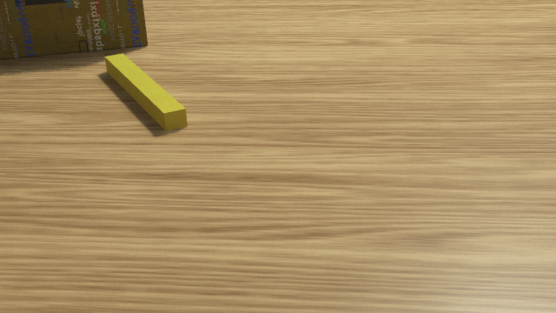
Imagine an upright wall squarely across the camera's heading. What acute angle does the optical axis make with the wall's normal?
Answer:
25 degrees.
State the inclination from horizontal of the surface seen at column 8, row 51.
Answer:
90 degrees.
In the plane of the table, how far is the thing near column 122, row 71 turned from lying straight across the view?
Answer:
63 degrees.
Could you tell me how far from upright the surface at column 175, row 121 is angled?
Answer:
0 degrees.
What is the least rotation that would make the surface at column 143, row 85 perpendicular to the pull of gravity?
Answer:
1 degree.
